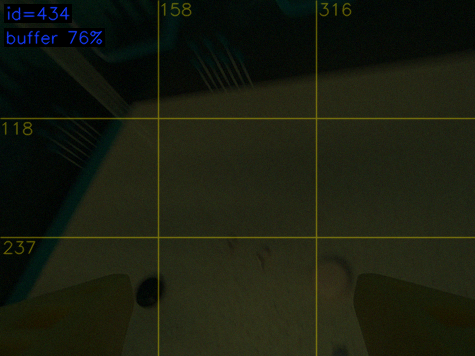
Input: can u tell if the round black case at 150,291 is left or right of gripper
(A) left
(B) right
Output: (A)
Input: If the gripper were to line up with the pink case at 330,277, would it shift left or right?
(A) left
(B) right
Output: (B)
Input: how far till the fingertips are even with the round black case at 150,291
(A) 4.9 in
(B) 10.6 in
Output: (B)
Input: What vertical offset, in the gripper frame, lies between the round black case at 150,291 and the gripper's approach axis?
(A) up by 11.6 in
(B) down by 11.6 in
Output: (B)
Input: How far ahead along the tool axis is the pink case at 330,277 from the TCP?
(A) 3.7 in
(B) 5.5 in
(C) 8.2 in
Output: (C)
